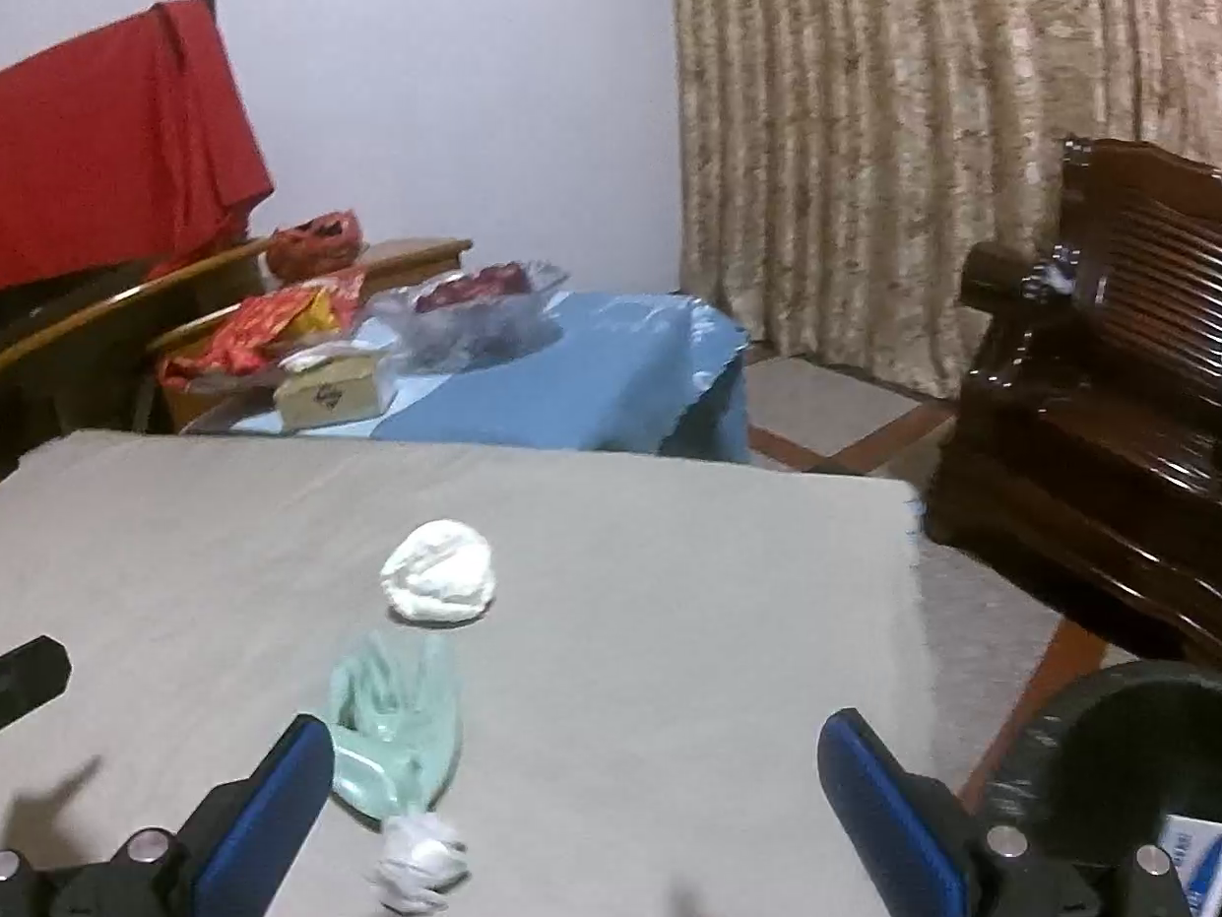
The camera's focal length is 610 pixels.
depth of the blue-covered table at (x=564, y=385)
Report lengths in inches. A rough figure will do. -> Close to 25 inches.
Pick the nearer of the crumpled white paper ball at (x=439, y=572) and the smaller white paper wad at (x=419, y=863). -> The closer one is the smaller white paper wad.
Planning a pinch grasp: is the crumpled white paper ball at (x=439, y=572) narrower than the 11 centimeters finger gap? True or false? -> true
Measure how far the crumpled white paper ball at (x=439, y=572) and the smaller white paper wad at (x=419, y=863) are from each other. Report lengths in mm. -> It's about 166 millimeters.
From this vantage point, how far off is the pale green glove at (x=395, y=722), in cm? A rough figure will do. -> Approximately 25 centimeters.
